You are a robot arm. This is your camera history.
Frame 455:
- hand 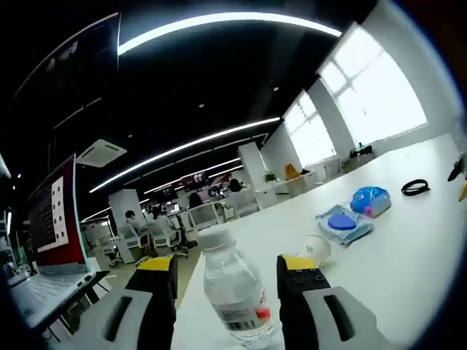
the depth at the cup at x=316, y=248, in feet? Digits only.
0.8
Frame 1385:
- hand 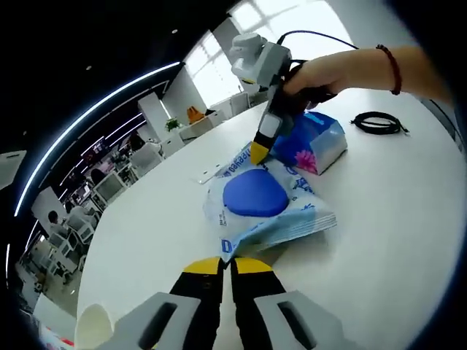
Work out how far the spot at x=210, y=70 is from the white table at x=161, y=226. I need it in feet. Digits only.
13.7
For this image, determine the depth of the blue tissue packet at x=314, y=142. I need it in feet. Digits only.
0.6
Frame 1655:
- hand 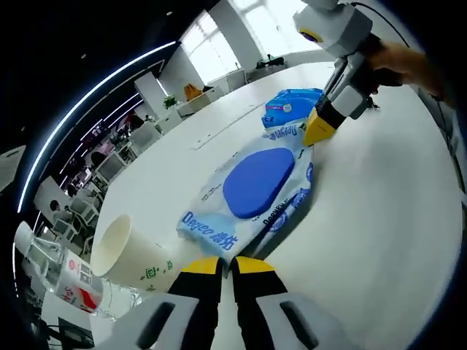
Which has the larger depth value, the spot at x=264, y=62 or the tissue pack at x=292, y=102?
spot at x=264, y=62
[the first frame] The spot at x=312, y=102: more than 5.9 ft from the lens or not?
yep
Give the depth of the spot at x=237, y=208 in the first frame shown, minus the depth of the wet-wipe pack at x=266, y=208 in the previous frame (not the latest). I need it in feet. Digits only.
10.9
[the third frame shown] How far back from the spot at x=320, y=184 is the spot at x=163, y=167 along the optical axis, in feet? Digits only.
0.9
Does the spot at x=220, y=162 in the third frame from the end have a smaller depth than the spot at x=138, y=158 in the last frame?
nope
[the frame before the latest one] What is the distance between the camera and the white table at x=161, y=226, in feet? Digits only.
0.9
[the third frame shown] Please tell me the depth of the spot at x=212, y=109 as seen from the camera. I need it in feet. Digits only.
2.5
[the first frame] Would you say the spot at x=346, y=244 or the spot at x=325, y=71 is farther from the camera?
spot at x=325, y=71
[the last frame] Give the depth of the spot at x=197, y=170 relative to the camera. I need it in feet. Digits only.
1.0
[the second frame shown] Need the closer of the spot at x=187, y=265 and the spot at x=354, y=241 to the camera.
spot at x=354, y=241
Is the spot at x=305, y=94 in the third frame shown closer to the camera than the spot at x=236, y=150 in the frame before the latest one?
yep
